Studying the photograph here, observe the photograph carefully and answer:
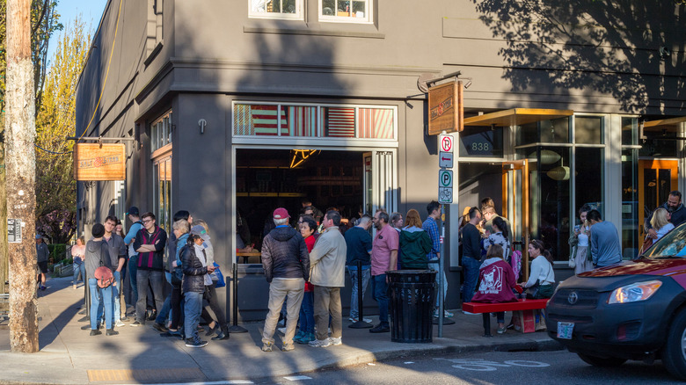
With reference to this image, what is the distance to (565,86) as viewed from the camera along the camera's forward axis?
48.9ft

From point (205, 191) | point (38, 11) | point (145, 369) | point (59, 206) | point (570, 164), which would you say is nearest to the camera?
point (145, 369)

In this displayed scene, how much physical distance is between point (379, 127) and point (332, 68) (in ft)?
4.50

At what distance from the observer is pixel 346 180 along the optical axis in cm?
1414

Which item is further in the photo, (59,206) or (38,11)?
(59,206)

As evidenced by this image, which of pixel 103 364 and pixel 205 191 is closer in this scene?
pixel 103 364

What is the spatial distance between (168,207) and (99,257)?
113 inches

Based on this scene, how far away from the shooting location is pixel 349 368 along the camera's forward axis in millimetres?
9461

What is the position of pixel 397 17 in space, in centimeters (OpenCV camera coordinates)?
(100, -318, 1391)

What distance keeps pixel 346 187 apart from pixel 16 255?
6151mm

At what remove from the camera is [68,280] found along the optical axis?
28.7m

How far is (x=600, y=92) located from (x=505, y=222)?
425 cm

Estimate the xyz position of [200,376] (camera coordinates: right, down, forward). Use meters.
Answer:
(-1.63, 2.12, 8.83)

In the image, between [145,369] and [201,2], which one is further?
[201,2]

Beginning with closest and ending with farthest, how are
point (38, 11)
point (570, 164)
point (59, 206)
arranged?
point (570, 164) < point (38, 11) < point (59, 206)

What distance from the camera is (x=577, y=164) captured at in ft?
49.9

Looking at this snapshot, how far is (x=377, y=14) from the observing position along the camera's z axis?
13812mm

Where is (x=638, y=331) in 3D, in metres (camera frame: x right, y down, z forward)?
(2.99, 1.41, 7.77)

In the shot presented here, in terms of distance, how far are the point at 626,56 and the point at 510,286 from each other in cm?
662

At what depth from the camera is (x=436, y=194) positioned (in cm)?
1403

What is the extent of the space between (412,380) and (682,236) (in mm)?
3611

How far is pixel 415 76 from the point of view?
45.5ft

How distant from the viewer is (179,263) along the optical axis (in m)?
10.9
